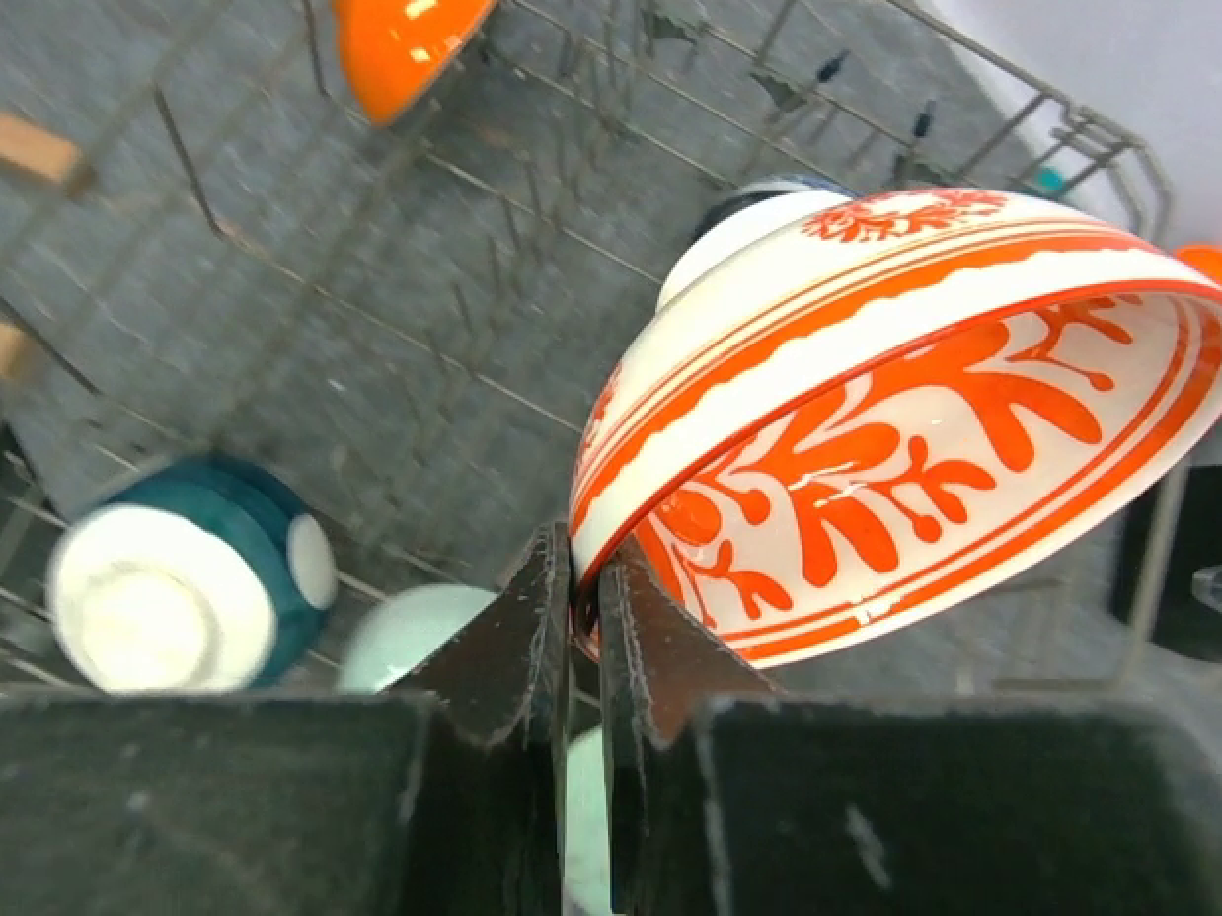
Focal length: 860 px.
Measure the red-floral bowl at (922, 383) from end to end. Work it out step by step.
Real size ≈ 8.9 cm
Opposite edges: (575, 563), (1179, 261)
Size in the image = √((1179 − 575)² + (563 − 261)²) = 675 px
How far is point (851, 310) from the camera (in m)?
0.108
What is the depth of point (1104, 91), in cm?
61.8
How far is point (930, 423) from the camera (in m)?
0.184
